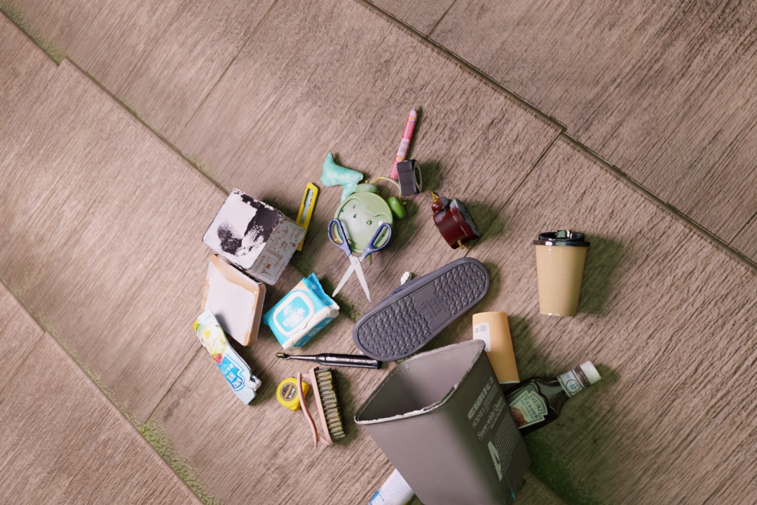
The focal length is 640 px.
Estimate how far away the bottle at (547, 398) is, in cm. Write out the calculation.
Edge pixels: (512, 415), (599, 372)
Actual size across the view ≈ 16.5 cm
Size in the image = √((599 - 512)² + (415 - 372)²) = 97 px
Depth = focal length · actual size / size in the image = 640 · 16.5 / 97 = 108.9 cm
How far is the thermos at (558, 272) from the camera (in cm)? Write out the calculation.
Edge pixels: (561, 229), (561, 316)
Actual size across the view ≈ 14.7 cm
Size in the image = 316 - 229 = 87 px
Depth = focal length · actual size / size in the image = 640 · 14.7 / 87 = 108.1 cm
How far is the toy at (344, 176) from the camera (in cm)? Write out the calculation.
Edge pixels: (322, 165), (356, 188)
Actual size across the view ≈ 8.0 cm
Size in the image = √((356 - 322)² + (188 - 165)²) = 41 px
Depth = focal length · actual size / size in the image = 640 · 8.0 / 41 = 124.9 cm
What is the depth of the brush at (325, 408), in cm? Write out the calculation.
Edge pixels: (311, 368), (327, 445)
Actual size across the view ≈ 14.7 cm
Size in the image = √((327 - 311)² + (445 - 368)²) = 79 px
Depth = focal length · actual size / size in the image = 640 · 14.7 / 79 = 119.1 cm
